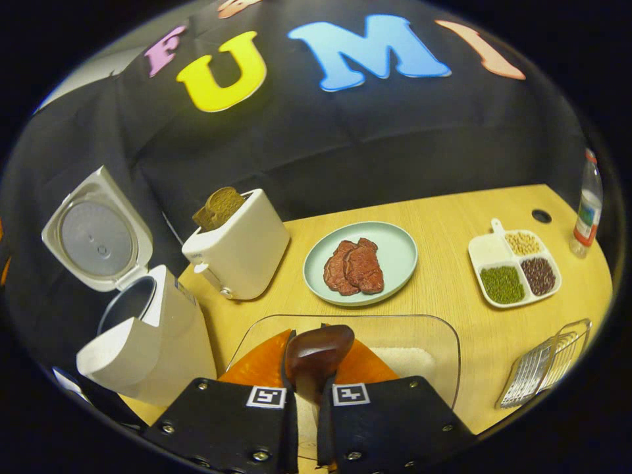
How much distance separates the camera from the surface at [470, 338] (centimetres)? 18.9 centimetres
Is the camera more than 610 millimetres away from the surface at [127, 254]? No
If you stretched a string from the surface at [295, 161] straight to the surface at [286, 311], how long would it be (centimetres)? 42.9 centimetres
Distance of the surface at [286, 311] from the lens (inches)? 14.3 inches
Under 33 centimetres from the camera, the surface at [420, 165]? No
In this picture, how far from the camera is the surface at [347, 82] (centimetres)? 38.0 centimetres
